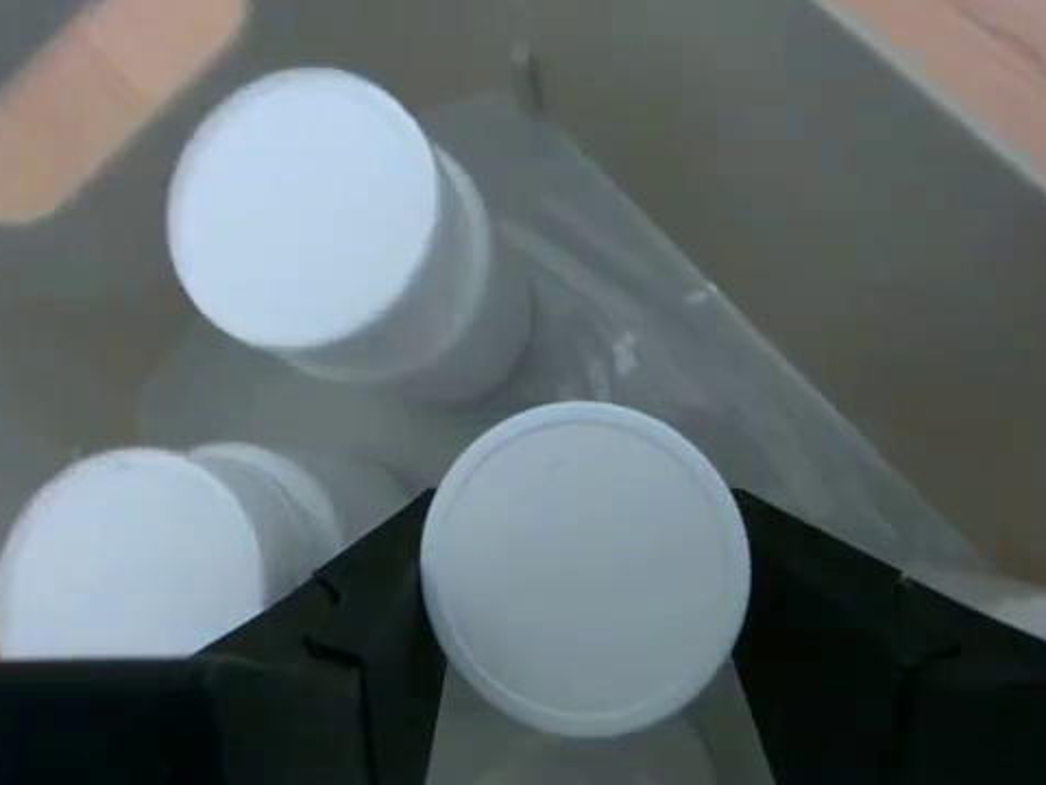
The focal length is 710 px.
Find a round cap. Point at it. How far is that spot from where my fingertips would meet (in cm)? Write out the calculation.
Where the fingertips would meet: pixel (579, 514), depth ≈ 10.9 cm
Round cap: pixel (582, 544), depth ≈ 7.8 cm
Ahead = object depth − fingertip depth = 7.8 − 10.9 = -3.1 cm
Right of the fingertips ≈ -0.3 cm
Down from the fingertips ≈ -0.2 cm
Total distance = √(ahead² + right² + down²) = √((-3.1)² + (-0.3)² + (-0.2)²) = 3.1 cm
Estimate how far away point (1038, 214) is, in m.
0.070
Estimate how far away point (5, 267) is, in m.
0.120
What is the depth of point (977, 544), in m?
0.131
